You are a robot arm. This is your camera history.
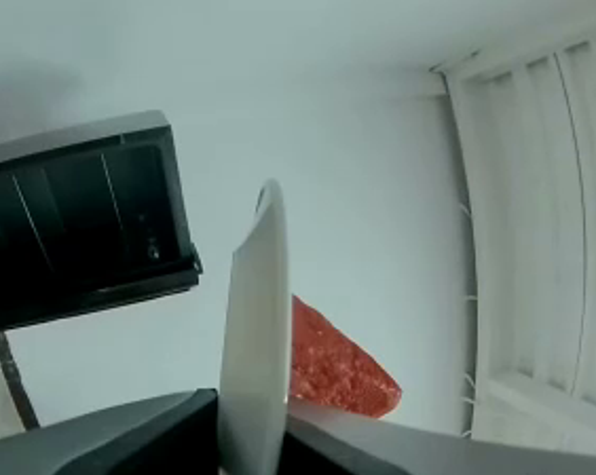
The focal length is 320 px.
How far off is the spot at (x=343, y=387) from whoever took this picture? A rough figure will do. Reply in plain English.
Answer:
5 inches or so.
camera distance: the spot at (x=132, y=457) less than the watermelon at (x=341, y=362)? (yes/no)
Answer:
yes
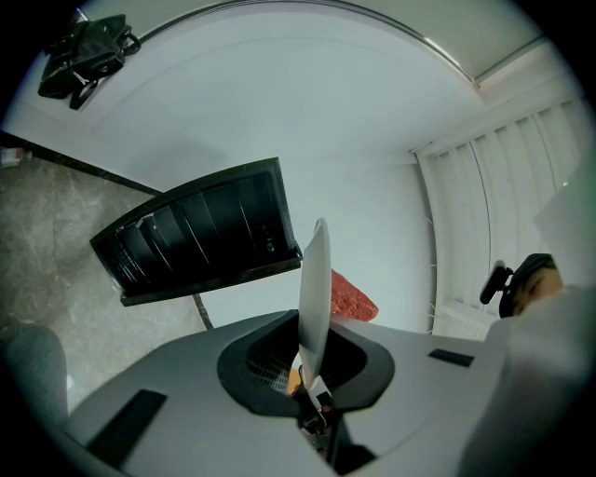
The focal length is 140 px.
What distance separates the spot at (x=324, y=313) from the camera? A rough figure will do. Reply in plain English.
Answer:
It's roughly 3 inches from the lens.
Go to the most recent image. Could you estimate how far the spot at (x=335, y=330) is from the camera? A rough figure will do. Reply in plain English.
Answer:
I'd estimate 3 inches.
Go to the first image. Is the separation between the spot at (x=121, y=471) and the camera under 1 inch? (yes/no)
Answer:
no
